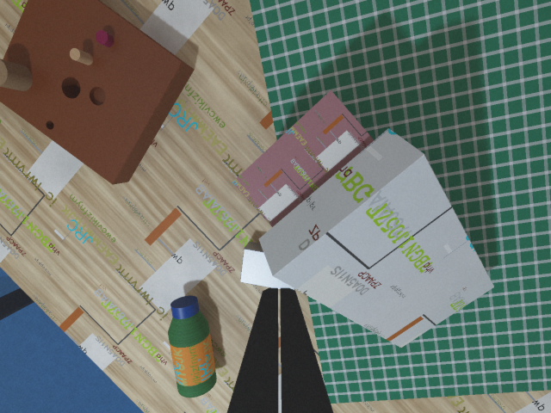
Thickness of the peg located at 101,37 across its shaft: 1.3 centimetres
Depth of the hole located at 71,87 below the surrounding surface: 1.8 centimetres
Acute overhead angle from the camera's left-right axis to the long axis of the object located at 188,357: 84 degrees
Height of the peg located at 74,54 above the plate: 1.7 centimetres
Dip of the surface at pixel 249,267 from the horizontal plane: 0 degrees
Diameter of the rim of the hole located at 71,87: 2.1 centimetres
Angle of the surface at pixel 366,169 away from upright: 37 degrees
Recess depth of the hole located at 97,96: 0.6 centimetres
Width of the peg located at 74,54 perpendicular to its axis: 1.1 centimetres
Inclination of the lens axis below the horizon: 77 degrees
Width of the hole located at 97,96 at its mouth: 1.8 centimetres
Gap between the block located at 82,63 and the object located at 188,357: 14.6 centimetres
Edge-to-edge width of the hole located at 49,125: 0.9 centimetres
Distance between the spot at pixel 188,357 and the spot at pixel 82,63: 32.7 centimetres
